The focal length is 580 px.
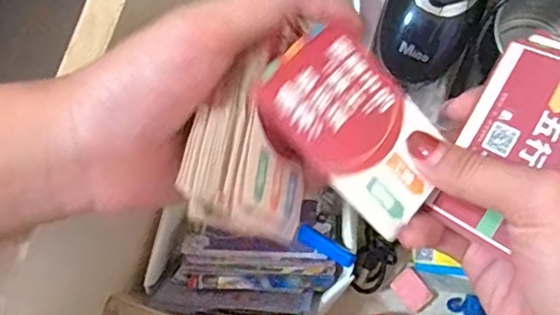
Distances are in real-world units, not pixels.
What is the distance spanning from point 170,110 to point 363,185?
7.7cm

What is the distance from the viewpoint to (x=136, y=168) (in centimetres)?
22.5

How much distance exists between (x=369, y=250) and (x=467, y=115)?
0.478 ft

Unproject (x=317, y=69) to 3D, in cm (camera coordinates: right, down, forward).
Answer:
(1.5, -3.4, 22.7)

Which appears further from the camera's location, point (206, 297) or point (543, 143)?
point (206, 297)

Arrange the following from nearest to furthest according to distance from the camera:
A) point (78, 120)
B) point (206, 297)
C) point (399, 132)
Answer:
1. point (78, 120)
2. point (399, 132)
3. point (206, 297)

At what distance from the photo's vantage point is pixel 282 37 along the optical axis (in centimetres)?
22.8

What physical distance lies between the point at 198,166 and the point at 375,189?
6.8cm

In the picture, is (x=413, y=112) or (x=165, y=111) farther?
(x=413, y=112)

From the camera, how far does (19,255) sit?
0.799 ft

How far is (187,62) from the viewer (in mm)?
208

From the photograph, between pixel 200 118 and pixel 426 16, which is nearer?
pixel 200 118

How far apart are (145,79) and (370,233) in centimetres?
20.1

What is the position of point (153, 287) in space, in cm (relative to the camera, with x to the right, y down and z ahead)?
(-7.3, 7.6, 35.2)

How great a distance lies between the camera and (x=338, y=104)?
0.23 metres

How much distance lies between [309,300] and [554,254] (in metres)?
0.18

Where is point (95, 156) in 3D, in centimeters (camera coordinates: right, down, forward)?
(-6.5, 0.0, 21.5)

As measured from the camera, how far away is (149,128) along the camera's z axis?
8.52 inches

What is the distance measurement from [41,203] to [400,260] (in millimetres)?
227

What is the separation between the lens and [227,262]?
35.1 centimetres

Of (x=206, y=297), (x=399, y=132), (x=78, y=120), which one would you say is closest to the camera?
(x=78, y=120)

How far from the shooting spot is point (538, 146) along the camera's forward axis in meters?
0.22

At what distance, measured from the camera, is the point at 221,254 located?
0.35m
